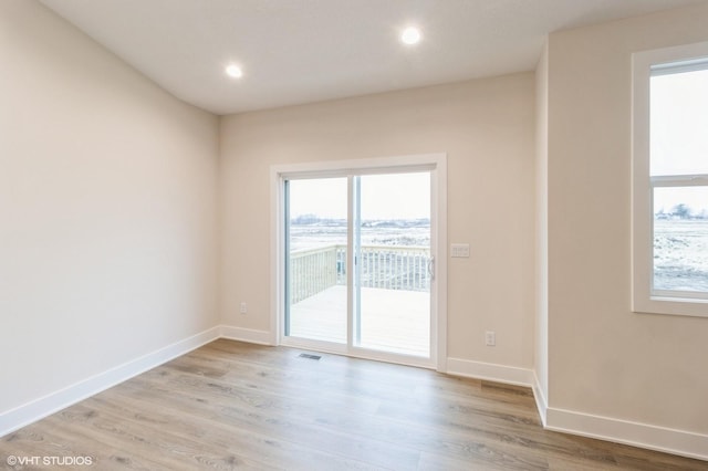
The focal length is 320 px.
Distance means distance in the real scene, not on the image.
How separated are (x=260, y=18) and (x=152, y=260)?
244cm

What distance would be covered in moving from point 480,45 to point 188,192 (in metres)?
3.19

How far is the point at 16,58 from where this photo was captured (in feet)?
7.26

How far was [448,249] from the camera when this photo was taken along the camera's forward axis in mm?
3047

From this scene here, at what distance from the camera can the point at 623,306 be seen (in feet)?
6.84

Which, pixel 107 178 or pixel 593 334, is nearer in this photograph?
pixel 593 334

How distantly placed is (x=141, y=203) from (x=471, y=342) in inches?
134

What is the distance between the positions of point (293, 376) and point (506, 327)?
1.98m

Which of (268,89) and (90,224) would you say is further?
(268,89)

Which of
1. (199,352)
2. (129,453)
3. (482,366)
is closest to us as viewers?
(129,453)

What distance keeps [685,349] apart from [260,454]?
2.67 meters

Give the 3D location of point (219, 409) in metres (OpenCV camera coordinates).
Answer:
(-1.02, 1.32, 2.44)

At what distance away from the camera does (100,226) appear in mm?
2752

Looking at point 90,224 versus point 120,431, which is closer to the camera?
point 120,431

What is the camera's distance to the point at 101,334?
2770mm

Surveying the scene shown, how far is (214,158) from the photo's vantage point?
393 centimetres

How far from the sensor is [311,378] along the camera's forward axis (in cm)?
294

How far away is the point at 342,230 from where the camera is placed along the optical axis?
3.56m

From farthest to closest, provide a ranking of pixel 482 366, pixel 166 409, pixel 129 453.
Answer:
pixel 482 366
pixel 166 409
pixel 129 453

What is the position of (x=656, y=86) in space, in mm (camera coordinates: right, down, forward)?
(1938, -953, 2064)

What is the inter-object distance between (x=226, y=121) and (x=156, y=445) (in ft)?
11.0

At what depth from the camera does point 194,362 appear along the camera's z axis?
3.30 meters

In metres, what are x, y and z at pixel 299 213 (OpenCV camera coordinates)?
(-0.64, -0.25, 3.78)
